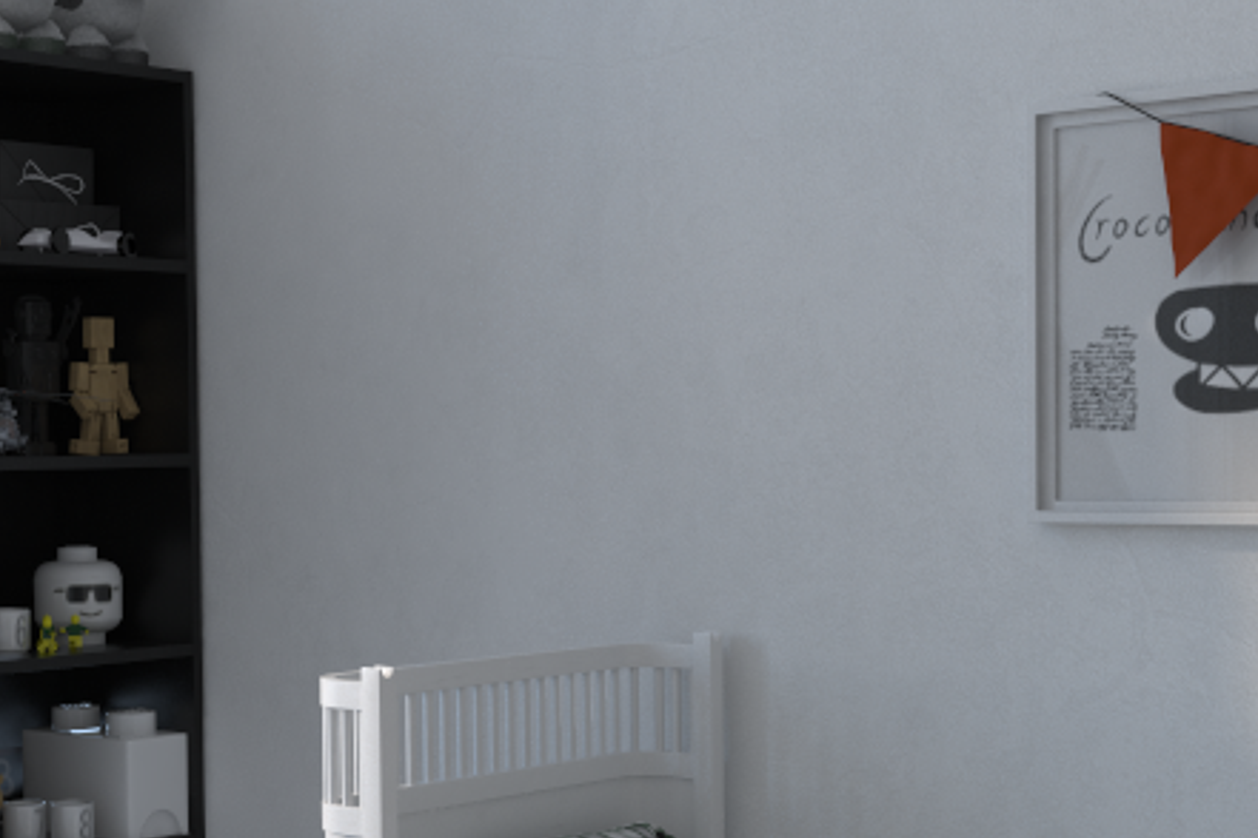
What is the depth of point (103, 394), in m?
4.029
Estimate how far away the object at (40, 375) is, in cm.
404.4
